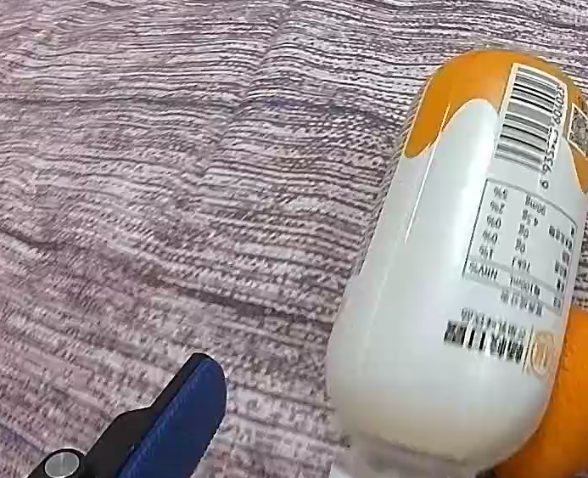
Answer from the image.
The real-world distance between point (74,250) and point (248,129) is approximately 8.7 centimeters.
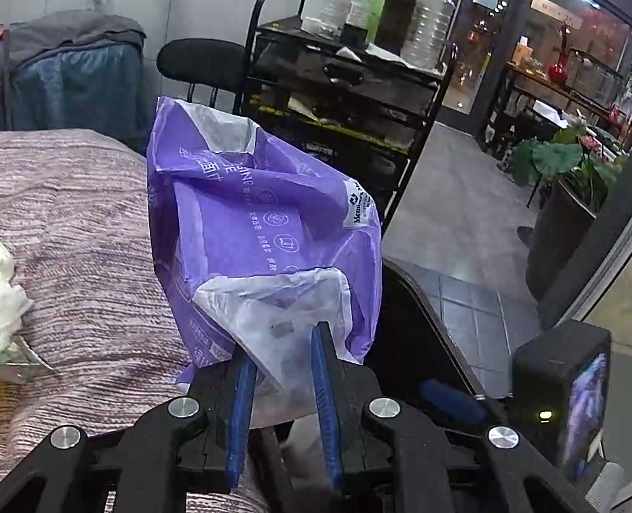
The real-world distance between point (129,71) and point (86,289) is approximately 92.8 centimeters.
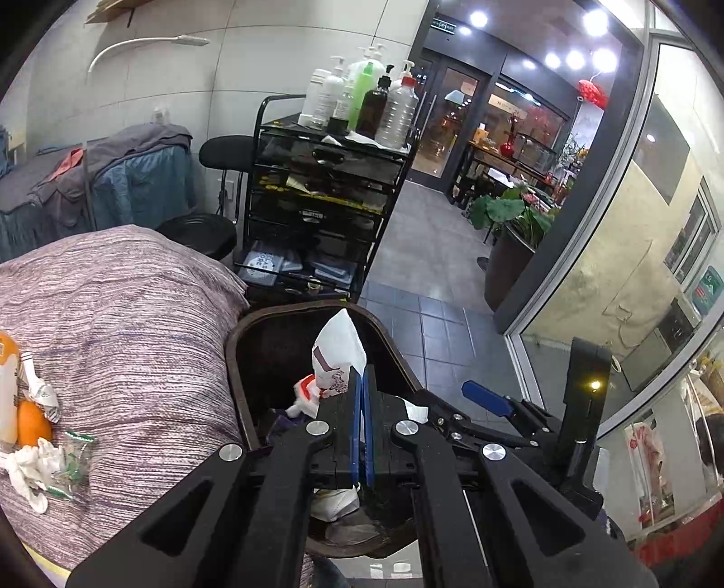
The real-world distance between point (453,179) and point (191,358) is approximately 431.7 centimeters.
